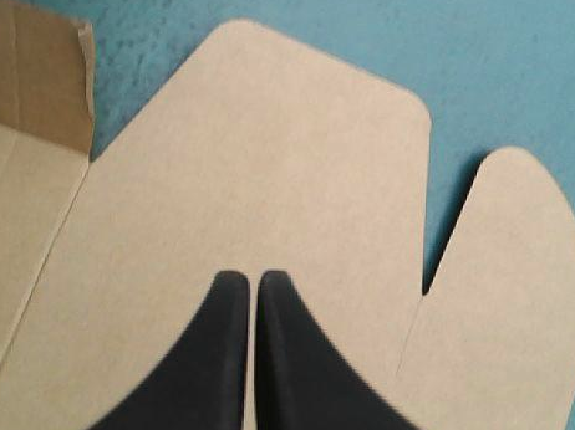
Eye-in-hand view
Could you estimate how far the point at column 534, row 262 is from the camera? Around 35.3 centimeters
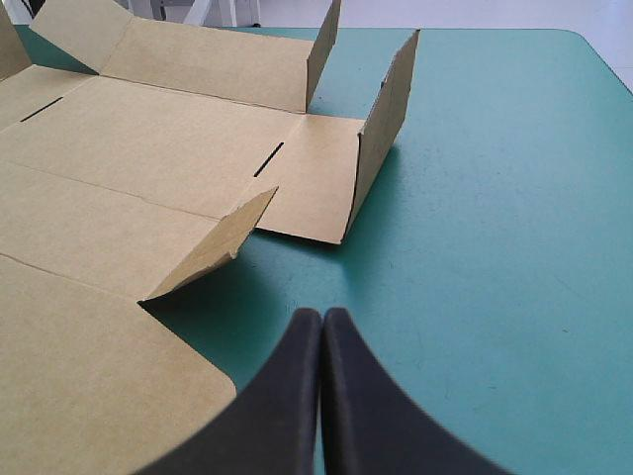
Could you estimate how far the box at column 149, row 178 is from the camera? Around 43.9 centimeters
